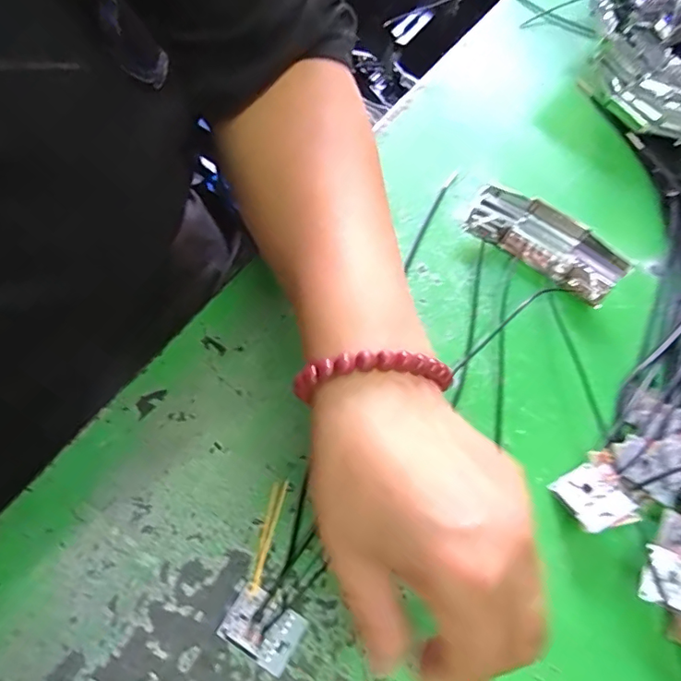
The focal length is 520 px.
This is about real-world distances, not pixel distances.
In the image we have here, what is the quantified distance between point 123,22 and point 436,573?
0.672 feet

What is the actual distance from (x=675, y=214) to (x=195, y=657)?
15.37 inches

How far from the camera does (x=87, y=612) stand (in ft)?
0.750

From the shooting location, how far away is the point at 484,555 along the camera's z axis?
16.1 cm

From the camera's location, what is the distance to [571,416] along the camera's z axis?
28.2cm

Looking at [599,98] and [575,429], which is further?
[599,98]

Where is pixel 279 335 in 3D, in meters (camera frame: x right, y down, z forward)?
(-0.035, -0.003, 0.298)

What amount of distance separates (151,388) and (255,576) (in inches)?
4.34

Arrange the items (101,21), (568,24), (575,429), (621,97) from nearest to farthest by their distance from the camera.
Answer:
(101,21) < (575,429) < (621,97) < (568,24)

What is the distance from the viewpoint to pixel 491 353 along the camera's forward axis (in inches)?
11.83

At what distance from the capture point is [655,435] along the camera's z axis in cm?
28.2

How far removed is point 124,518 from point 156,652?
60 mm

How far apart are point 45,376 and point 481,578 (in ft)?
0.820

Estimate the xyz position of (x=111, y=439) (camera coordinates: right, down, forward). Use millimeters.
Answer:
(-117, 50, 263)

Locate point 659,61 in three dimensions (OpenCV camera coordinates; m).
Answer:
(0.236, -0.207, 0.383)

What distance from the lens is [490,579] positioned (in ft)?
0.520

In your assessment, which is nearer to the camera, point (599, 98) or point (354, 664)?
point (354, 664)

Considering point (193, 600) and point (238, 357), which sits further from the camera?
point (238, 357)

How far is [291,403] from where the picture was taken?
0.276 m

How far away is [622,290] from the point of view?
0.339 metres

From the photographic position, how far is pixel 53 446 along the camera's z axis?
0.938 ft

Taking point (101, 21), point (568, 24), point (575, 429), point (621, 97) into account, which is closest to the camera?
point (101, 21)

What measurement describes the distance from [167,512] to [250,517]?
4.0 cm
